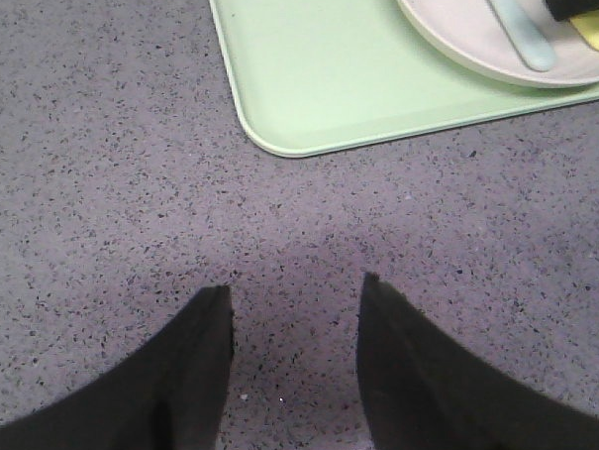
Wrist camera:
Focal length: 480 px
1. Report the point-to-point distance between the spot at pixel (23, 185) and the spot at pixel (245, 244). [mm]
around 129 millimeters
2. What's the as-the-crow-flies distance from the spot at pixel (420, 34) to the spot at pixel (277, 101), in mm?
around 104 millimeters
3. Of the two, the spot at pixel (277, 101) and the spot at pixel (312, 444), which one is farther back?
the spot at pixel (277, 101)
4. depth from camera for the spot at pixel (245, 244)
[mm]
around 272 millimeters
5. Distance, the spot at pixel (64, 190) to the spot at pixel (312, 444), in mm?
around 189 millimeters
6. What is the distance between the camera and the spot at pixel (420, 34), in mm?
around 314 millimeters
